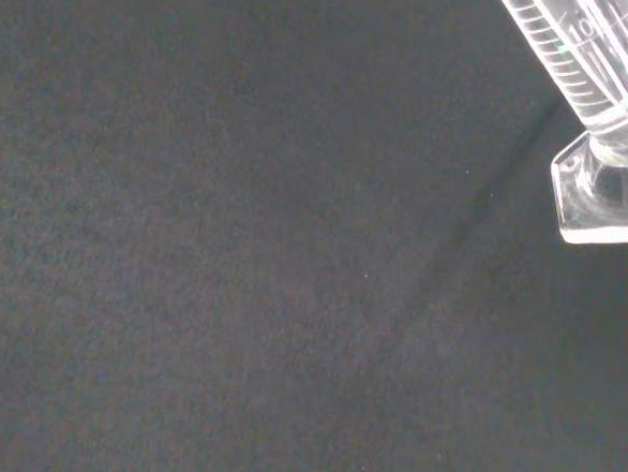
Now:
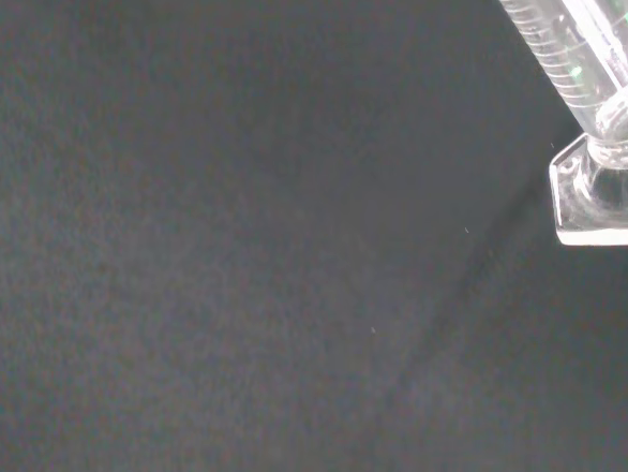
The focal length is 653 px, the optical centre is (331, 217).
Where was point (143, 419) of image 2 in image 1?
[121, 367]
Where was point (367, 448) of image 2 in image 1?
[356, 398]
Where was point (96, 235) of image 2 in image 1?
[66, 171]
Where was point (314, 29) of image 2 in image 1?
out of view
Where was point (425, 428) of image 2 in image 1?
[417, 377]
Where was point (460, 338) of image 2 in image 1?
[455, 286]
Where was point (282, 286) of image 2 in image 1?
[269, 230]
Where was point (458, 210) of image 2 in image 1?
[458, 151]
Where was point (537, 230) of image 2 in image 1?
[541, 173]
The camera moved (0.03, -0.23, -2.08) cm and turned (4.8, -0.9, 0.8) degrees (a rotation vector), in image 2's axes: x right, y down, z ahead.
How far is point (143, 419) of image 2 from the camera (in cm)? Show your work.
In image 1: (121, 367)
Lens distortion: small
Corrected for the turn = (121, 367) rotated by (-4.8, 0.9, -0.8) degrees = (130, 428)
Disparity in x = 130 - 143 = -13 px
Pixels from centre = 130 - 331 = -201 px
Depth = (focal length * move right - pixels from centre * move ahead) / disparity = (653 * 0.03 - (-201) * (-2.08)) / (-13) = (19.59 - 418.08) / (-13) = -398.49 / (-13) = 30.7 cm
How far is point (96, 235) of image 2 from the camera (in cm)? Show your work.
In image 1: (66, 171)
Lens distortion: small
Corrected for the turn = (66, 171) rotated by (-4.8, 0.9, -0.8) degrees = (78, 229)
Disparity in x = 78 - 96 = -18 px
Pixels from centre = 78 - 331 = -253 px
Depth = (focal length * move right - pixels from centre * move ahead) / disparity = (653 * 0.03 - (-253) * (-2.08)) / (-18) = (19.59 - 526.24) / (-18) = -506.65 / (-18) = 28.1 cm
